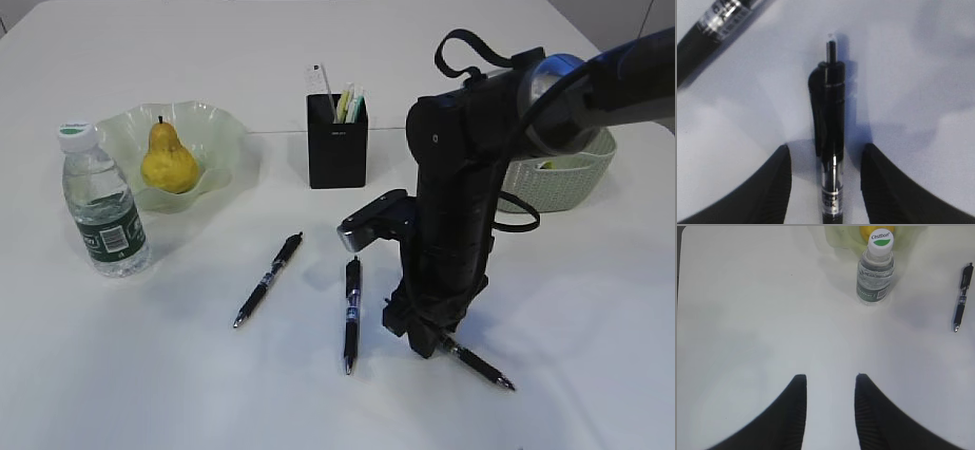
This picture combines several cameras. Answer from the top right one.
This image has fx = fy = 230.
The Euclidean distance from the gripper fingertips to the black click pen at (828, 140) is 2 cm.
